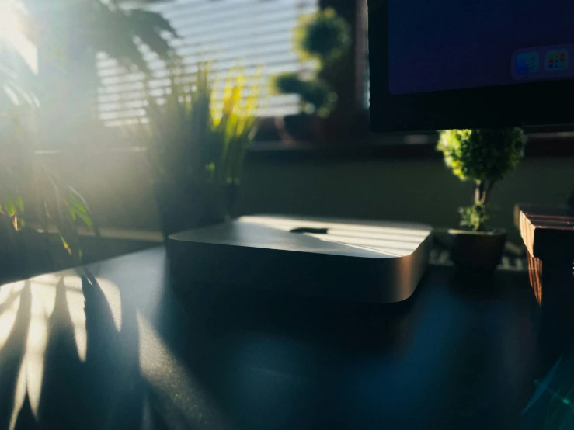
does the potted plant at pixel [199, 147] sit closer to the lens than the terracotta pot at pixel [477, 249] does no
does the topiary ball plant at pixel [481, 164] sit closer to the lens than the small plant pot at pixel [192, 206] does yes
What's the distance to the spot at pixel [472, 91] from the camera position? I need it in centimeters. 55.0 cm
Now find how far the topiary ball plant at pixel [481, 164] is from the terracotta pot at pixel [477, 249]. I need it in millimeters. 93 mm
